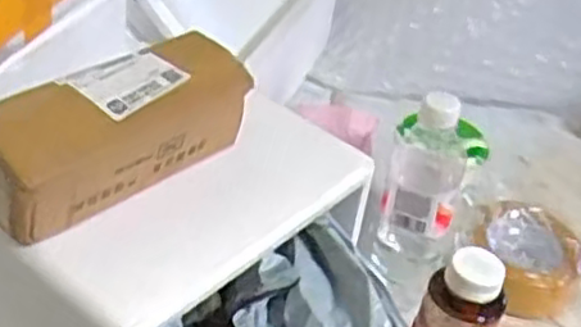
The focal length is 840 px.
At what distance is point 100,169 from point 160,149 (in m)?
0.048

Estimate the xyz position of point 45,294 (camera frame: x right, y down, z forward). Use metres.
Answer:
(-0.170, 0.091, 0.574)

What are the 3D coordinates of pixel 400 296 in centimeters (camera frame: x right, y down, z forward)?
(10.2, 12.4, 78.2)

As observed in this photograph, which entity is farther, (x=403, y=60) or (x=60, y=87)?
(x=403, y=60)

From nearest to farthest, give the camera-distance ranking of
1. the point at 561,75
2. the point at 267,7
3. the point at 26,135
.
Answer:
the point at 26,135
the point at 561,75
the point at 267,7

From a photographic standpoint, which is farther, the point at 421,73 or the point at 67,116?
the point at 421,73

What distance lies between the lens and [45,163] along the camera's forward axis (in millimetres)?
569

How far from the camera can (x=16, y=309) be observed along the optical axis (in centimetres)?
60.5

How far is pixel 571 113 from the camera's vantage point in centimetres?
109.0

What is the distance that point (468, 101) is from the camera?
41.91 inches

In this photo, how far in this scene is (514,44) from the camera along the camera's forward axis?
38.79 inches

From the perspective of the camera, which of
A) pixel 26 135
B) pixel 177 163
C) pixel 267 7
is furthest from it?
pixel 267 7

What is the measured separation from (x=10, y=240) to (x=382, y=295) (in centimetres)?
28.7

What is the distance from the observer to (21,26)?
0.671 m

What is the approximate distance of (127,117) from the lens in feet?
1.879

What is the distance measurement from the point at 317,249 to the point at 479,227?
0.647 feet

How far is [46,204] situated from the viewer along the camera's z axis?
0.569 metres

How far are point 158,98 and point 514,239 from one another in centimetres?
43.1

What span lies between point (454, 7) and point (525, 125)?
206 mm

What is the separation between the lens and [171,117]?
60.4 centimetres

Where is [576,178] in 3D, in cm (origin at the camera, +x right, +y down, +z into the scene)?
(33.1, 1.8, 98.8)

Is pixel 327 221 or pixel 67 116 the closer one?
pixel 67 116

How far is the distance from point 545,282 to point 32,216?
475 millimetres
